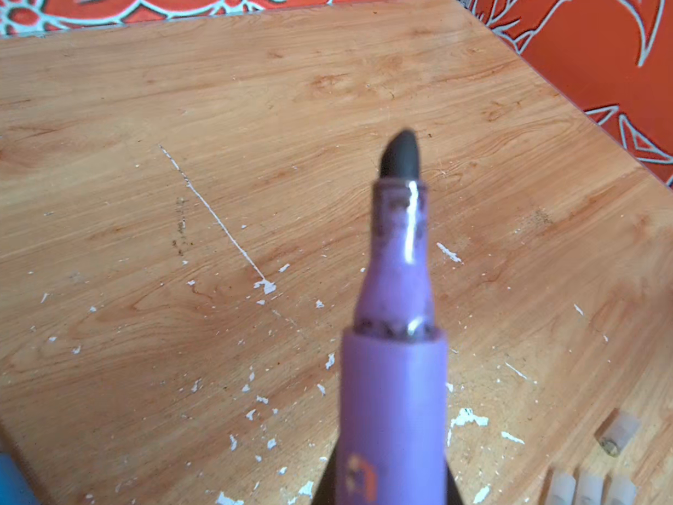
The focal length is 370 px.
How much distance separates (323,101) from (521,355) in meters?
0.336

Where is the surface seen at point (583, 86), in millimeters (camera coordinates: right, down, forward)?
(431, -270, 588)

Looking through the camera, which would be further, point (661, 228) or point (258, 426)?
point (661, 228)

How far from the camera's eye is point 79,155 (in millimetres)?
351

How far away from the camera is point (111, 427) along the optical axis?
0.822 feet

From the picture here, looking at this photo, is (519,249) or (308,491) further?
(519,249)

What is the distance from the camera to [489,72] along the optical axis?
542 mm

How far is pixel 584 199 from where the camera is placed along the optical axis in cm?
42.6

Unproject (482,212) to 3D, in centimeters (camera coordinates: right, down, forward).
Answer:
(16.2, -4.2, 39.0)

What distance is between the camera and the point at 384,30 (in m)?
0.549

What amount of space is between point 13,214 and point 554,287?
47.3 centimetres

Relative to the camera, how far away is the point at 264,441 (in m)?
0.255

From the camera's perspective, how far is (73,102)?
0.382 meters

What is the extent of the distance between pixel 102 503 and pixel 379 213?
0.872ft

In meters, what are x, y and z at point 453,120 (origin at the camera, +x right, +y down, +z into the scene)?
(0.154, -0.162, 0.464)

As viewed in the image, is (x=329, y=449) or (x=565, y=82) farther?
(x=565, y=82)

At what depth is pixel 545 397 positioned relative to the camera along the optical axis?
29.3 cm

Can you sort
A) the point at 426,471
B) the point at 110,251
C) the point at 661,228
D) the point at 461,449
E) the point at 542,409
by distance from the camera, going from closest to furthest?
the point at 426,471 < the point at 461,449 < the point at 542,409 < the point at 110,251 < the point at 661,228

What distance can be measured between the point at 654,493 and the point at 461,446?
0.160 m

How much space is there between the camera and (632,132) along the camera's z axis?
1.800 feet

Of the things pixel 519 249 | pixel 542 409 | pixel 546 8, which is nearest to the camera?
pixel 542 409

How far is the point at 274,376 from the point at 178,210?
0.161 m

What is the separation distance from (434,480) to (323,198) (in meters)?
0.329
